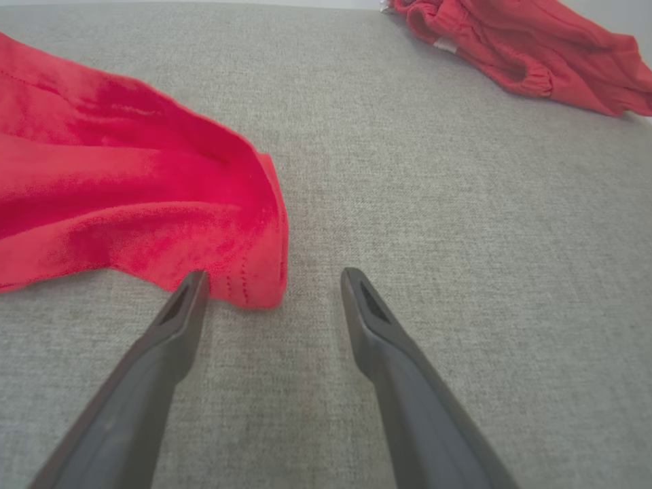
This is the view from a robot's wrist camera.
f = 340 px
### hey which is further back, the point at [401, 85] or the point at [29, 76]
The point at [401, 85]

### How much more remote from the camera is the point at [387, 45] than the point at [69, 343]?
15.8 centimeters

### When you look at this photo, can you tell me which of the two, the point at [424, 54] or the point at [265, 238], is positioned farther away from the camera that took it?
The point at [424, 54]

